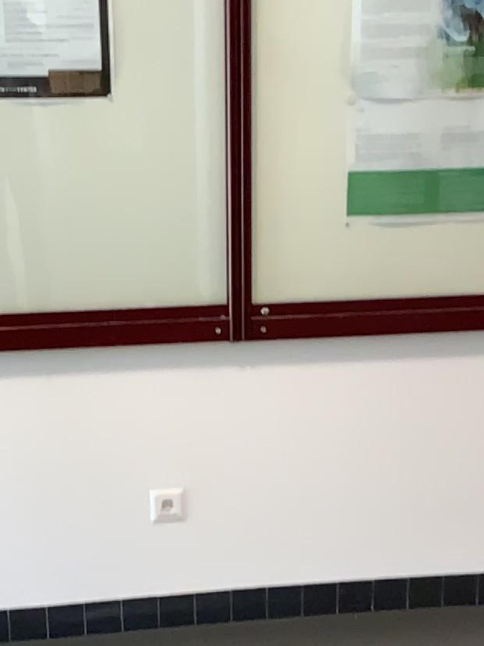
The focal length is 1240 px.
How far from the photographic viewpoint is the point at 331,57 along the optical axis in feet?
9.77

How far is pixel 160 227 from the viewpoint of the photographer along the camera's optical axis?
3013 mm

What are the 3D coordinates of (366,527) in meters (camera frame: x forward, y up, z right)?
(3.30, -0.55, 0.33)

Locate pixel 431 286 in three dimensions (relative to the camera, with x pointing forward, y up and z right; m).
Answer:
(3.15, 0.09, 0.48)

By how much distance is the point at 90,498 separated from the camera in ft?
10.4

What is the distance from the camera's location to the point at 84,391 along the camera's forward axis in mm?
3097

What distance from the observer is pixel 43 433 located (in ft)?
10.2

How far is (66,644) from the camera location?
10.5ft

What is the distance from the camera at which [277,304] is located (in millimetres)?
3092

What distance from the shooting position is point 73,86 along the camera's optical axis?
289 centimetres

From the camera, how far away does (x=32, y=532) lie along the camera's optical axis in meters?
3.15
